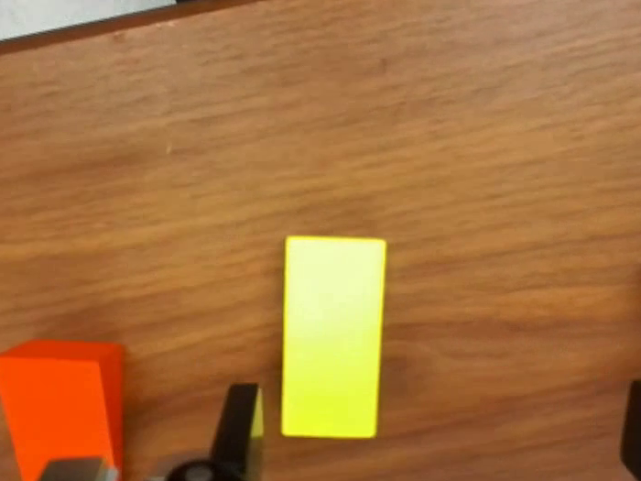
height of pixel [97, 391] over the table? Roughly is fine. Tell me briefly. Pixel [97, 391] is 2 centimetres above the table.
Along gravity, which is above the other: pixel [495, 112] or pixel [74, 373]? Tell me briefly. The one that's higher is pixel [74, 373].
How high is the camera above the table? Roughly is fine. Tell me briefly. The lens's height over the table is 20 centimetres.
